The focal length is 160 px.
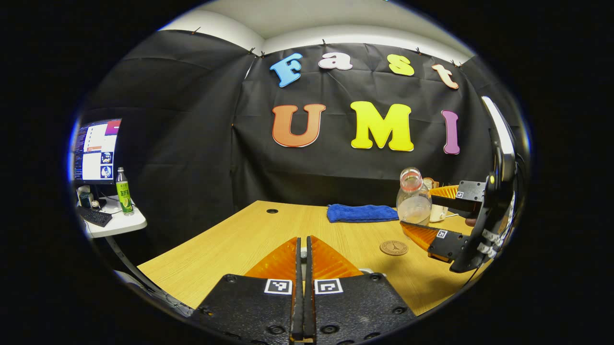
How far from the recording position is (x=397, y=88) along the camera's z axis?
64.3cm

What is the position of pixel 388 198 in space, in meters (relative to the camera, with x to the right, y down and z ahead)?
(0.428, 0.134, 0.699)

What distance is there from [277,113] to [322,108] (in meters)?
0.28

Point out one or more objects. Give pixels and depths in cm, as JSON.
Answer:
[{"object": "coaster", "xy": [394, 247], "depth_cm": 33.3}]

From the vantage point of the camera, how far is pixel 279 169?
0.82m

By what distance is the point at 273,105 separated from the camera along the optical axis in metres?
0.86

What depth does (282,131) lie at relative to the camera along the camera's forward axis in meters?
0.83

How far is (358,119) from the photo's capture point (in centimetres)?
72.5

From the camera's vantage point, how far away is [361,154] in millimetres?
725

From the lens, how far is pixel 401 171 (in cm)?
66.6

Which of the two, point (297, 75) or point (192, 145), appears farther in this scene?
point (297, 75)

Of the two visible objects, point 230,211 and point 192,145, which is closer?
point 192,145

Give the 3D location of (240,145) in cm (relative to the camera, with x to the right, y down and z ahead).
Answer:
(-40.8, -21.1, 87.7)

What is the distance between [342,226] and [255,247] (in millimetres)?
315

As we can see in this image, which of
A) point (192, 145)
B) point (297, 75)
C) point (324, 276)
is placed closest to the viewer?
point (324, 276)

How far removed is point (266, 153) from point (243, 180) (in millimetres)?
245

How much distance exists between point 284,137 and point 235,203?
54.8 centimetres

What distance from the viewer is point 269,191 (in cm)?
86.7
